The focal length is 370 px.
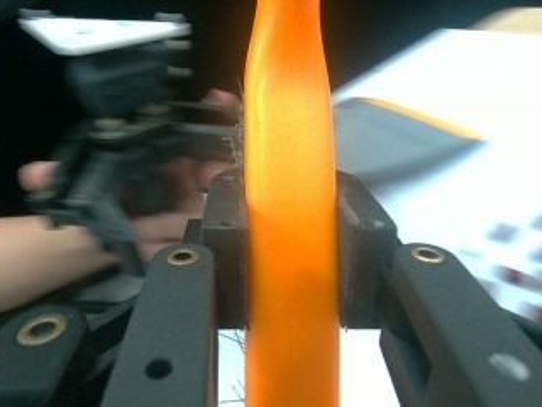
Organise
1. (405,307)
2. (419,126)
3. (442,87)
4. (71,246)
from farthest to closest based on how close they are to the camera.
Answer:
(442,87)
(419,126)
(71,246)
(405,307)

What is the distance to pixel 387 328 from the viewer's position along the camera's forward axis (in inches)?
3.01

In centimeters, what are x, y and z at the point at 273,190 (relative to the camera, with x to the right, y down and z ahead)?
(0.0, -0.3, 8.3)

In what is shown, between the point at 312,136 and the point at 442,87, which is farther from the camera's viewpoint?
the point at 442,87

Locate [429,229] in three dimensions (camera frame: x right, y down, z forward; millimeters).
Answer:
(121, 20, 287)

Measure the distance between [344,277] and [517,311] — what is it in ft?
0.619

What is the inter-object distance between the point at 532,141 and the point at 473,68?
16.0cm

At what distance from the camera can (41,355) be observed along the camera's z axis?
5.1 cm

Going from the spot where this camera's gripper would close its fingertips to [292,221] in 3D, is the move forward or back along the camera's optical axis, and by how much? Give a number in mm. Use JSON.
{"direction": "back", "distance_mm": 28}

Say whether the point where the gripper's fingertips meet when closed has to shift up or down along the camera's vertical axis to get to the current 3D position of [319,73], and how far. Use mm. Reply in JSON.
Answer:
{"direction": "up", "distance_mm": 38}

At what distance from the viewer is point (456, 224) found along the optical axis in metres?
0.280

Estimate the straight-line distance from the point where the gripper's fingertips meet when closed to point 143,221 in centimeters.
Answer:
15.7

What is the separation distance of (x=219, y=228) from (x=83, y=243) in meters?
0.327

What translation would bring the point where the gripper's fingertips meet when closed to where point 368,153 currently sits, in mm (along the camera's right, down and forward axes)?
(98, -61, 278)

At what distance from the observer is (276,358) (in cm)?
8.5

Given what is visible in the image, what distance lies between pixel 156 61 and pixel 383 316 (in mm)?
196

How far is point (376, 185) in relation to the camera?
34.9 centimetres

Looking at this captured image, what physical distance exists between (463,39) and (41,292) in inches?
23.53

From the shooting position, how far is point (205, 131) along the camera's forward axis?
0.764 feet

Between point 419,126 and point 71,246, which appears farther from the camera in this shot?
point 419,126

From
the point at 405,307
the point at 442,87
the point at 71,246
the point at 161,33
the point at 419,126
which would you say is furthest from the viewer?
the point at 442,87

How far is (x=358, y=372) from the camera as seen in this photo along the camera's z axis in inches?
8.95

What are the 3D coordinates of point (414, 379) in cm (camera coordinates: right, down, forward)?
(2.5, 3.1, 6.5)

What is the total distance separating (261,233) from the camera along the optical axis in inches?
3.37

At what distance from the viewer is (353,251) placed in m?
0.080

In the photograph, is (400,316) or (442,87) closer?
(400,316)

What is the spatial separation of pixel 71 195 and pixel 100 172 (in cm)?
2.0
